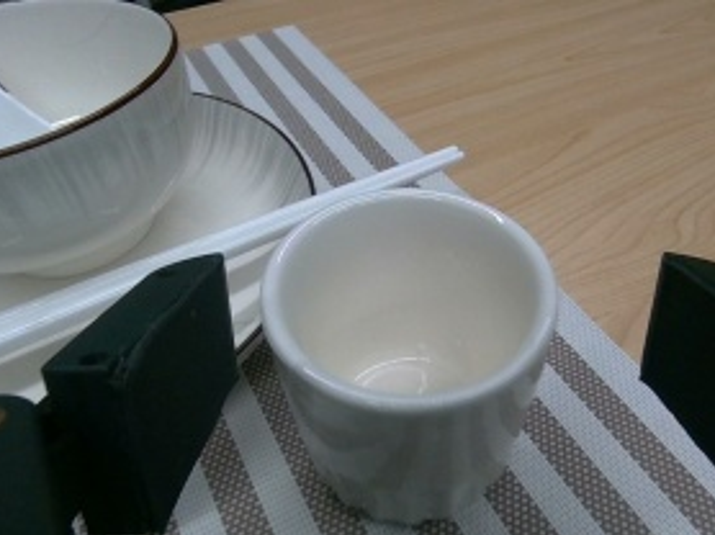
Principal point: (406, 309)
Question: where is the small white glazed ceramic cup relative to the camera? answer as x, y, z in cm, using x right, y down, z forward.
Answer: (0.2, -0.6, 16.1)

